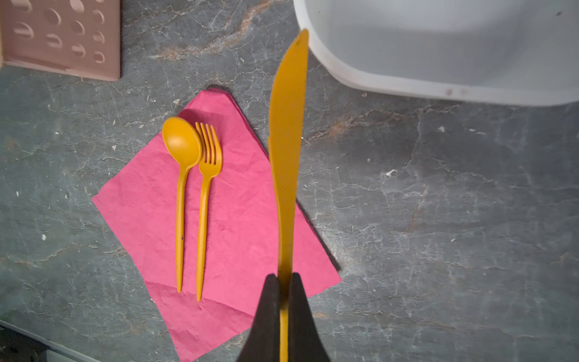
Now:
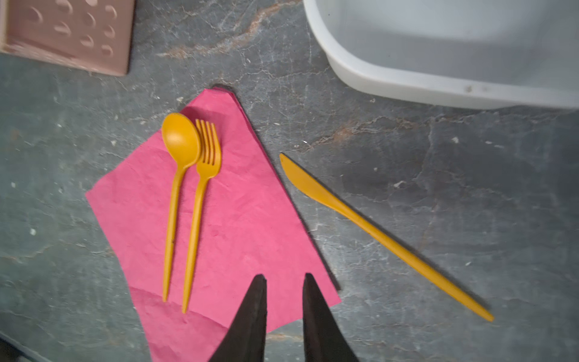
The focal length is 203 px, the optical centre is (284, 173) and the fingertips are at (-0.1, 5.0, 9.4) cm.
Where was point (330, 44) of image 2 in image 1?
[322, 53]
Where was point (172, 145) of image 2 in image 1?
[173, 148]
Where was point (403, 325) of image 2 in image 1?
[397, 296]
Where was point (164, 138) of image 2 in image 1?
[165, 142]
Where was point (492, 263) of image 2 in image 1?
[474, 238]
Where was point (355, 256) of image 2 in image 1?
[352, 240]
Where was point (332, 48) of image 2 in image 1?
[323, 56]
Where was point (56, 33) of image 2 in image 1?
[48, 47]
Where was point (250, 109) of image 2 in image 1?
[246, 109]
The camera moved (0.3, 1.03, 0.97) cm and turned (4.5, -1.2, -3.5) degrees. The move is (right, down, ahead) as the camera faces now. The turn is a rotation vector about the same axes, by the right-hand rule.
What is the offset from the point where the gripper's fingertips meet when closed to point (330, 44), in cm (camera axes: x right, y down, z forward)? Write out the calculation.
In image 1: (322, 53)
Lens distortion: small
With the camera's turn undone = (322, 53) rotated by (-4.5, 1.2, 3.5) degrees = (331, 76)
Disparity in y = 76 - 44 = 32 px
Pixels from centre = 76 - 173 = -97 px
Depth = (focal length × move down - pixels from centre × move ahead) / disparity = (203 × 1.03 - (-97) × 0.97) / 32 = (209.09 - (-94.09)) / 32 = 303.18 / 32 = 9.5 cm
Right of the camera ≈ 2.2 cm
Down from the camera ≈ -5.6 cm
From the fingertips = (right, down, depth) - fingertips = (2.2, -5.6, 9.5) - (-0.1, 5.0, 9.4) = (2.3, -10.6, 0.1) cm
Is that point where the fingertips would close? no
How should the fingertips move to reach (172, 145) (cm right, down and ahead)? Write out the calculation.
In image 1: (173, 148)
Lens distortion: small
With the camera's turn undone = (173, 148) rotated by (-4.5, 1.2, 3.5) degrees = (181, 158)
Disparity in y = 158 - 145 = 13 px
Pixels from centre = 158 - 173 = -15 px
Depth = (focal length × move down - pixels from centre × move ahead) / disparity = (203 × 1.03 - (-15) × 0.97) / 13 = (209.09 - (-14.55)) / 13 = 223.64 / 13 = 17.2 cm
Right of the camera ≈ -9.5 cm
Down from the camera ≈ -2.2 cm
From the fingertips = (right, down, depth) - fingertips = (-9.5, -2.2, 17.2) - (-0.1, 5.0, 9.4) = (-9.4, -7.2, 7.8) cm
Is that point where the fingertips would close? no
